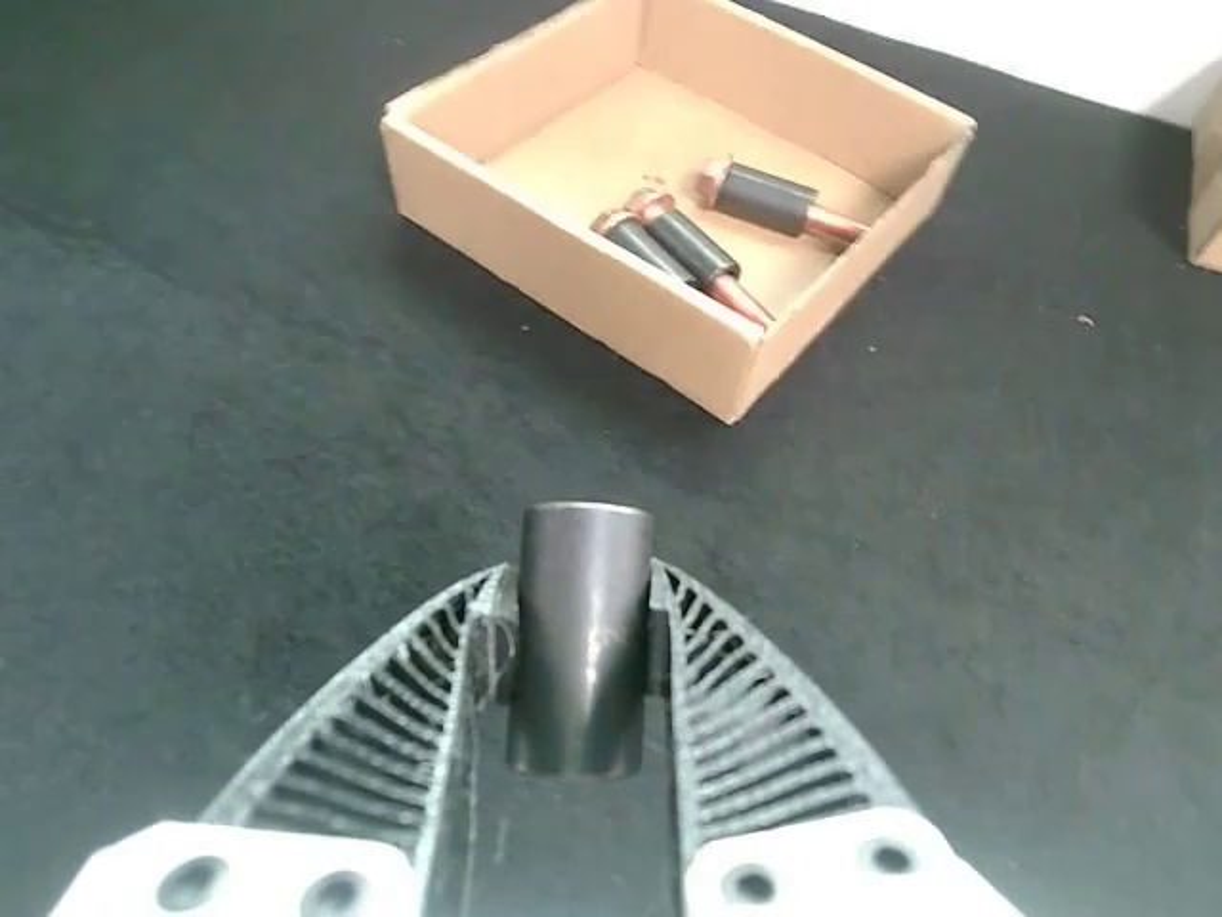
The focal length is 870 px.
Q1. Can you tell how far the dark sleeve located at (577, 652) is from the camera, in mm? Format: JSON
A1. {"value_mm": 121}

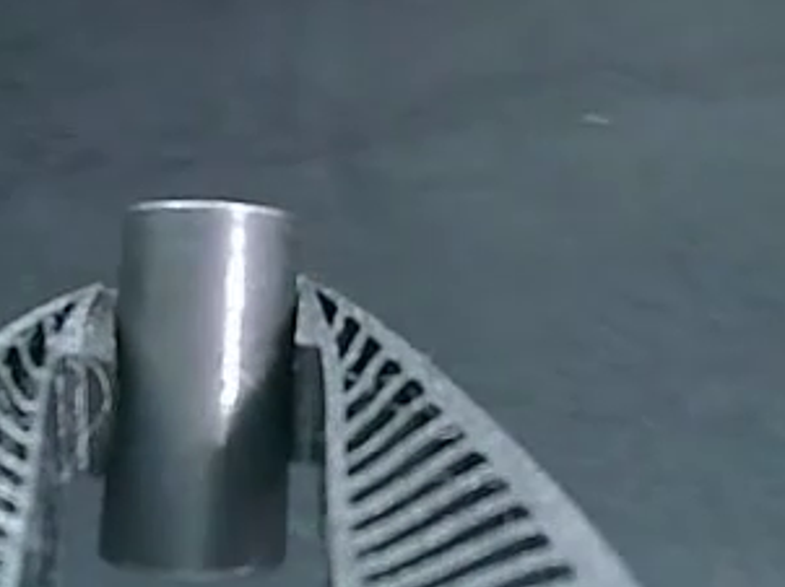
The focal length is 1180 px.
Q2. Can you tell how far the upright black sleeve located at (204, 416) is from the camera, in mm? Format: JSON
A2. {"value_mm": 122}

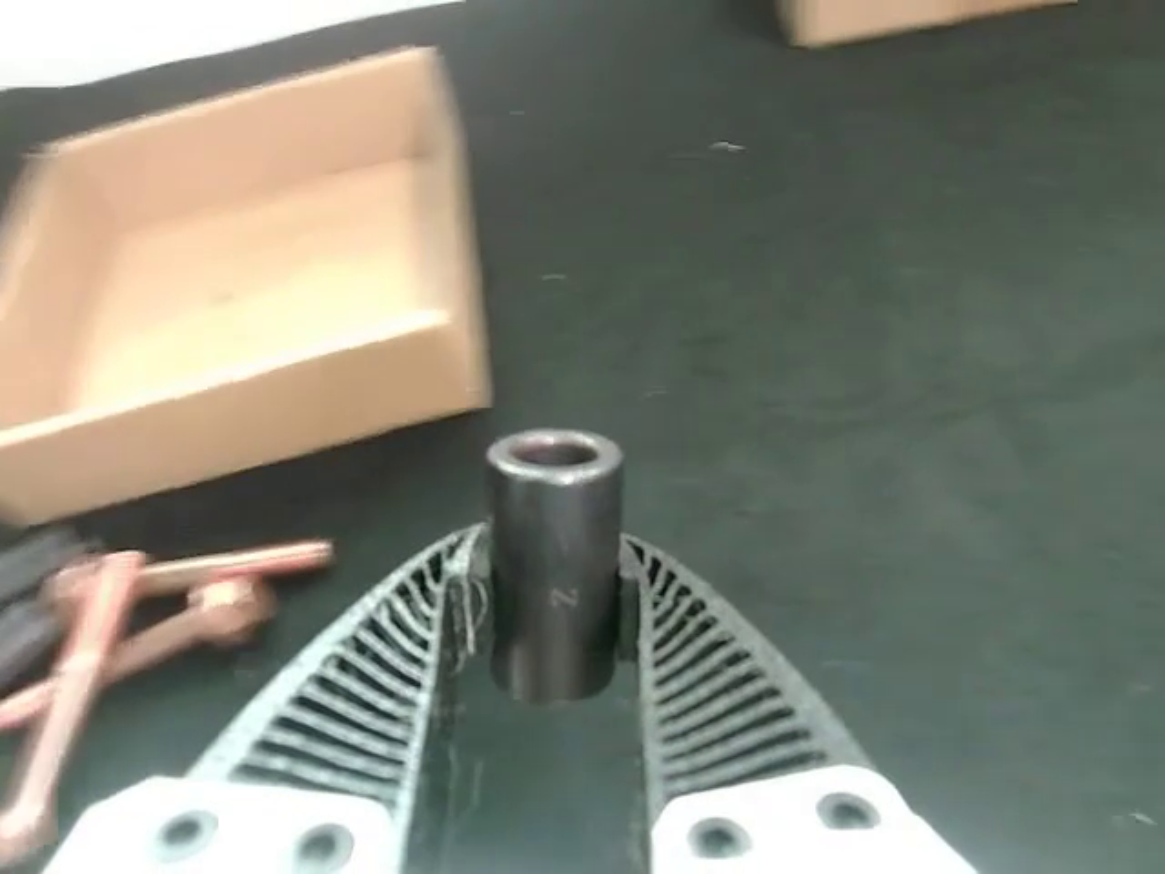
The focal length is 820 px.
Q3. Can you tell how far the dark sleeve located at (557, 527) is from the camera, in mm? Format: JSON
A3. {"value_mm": 113}

